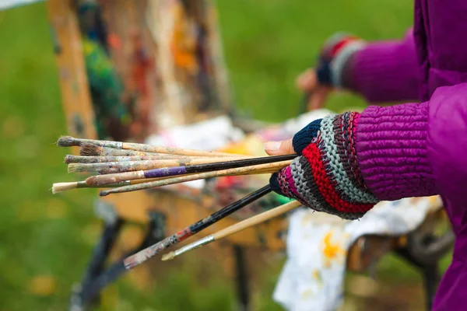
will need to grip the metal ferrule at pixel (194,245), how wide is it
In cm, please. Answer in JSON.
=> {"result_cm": 0.6}
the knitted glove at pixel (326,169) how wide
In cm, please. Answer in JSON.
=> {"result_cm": 9.2}
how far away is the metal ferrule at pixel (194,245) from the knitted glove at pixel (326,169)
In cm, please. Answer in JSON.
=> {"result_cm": 16.4}
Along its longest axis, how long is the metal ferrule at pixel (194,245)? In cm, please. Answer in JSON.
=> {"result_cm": 4.3}
